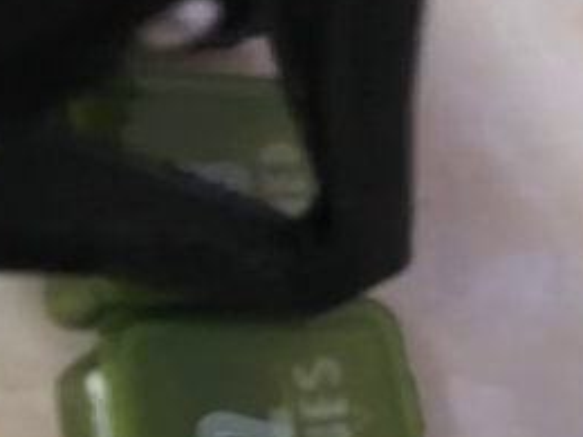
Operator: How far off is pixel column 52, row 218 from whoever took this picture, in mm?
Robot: Close to 101 mm.
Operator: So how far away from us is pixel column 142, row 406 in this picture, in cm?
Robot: Estimated at 12 cm.
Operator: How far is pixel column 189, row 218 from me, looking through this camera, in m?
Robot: 0.11 m, roughly.
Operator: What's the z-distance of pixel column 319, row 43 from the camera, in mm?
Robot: Its depth is about 91 mm.
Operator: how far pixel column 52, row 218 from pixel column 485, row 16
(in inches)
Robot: ~4 in
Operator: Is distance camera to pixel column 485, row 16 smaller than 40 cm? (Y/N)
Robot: Y
